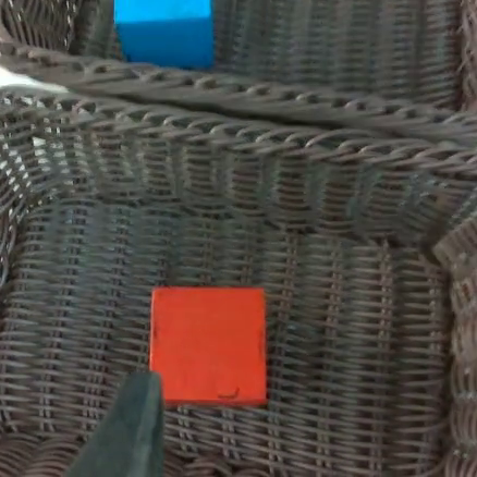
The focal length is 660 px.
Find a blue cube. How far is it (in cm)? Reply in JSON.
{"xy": [163, 3], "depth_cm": 33.7}
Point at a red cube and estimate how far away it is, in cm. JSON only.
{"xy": [209, 344], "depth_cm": 28.7}
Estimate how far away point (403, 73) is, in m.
0.37
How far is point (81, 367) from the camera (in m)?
0.34
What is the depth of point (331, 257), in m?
0.35
